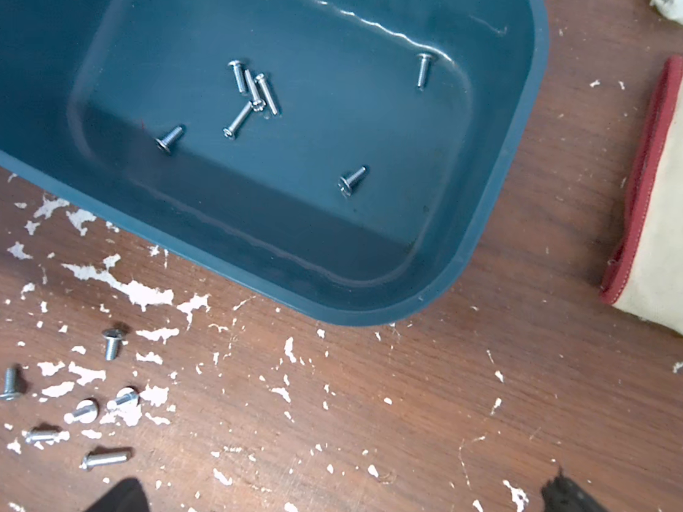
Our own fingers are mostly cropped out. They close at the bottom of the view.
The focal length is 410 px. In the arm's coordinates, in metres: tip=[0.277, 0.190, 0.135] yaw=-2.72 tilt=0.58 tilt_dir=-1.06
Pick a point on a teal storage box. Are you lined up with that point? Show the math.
Teal storage box: pixel (532, 73)
Spot straight below the gripper: (357, 400)
Offset right in the image ≈ 0.072 m
Offset up in the image ≈ 0.130 m
Image right, in the arm's axes = (cos(yaw), sin(yaw)) = (cos(-2.72), sin(-2.72)) = (-0.912, -0.409)
Image up, in the arm's axes = (-sin(yaw), cos(yaw)) = (0.409, -0.912)
Move = offset right · image right + offset up · image up = 0.072 · (-0.912, -0.409) + 0.130 · (0.409, -0.912) = (-0.012, -0.148) m
Goal = tip + move = (0.277, 0.190) + (-0.012, -0.148) = (0.265, 0.042) m
Distance to move = √((-0.012)² + (-0.148)²) = 0.148 m
Lined up (within 0.02 m)? 0.148 ≥ 0.02, so no
